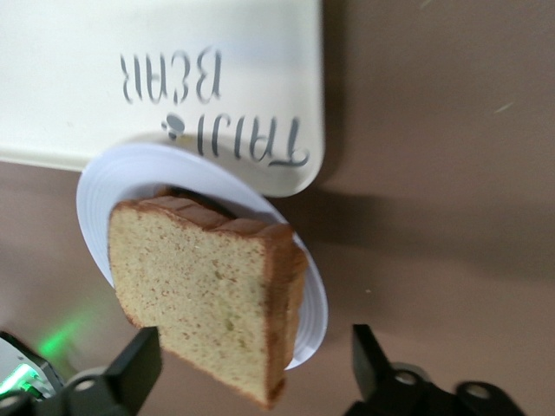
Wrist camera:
Prompt: Give the pixel coordinates of a plate.
Response: [314, 303]

Prompt: The slice near [199, 286] — depth? In cm, please. A rough figure will do. Don't use digits.
Response: Twenty centimetres.

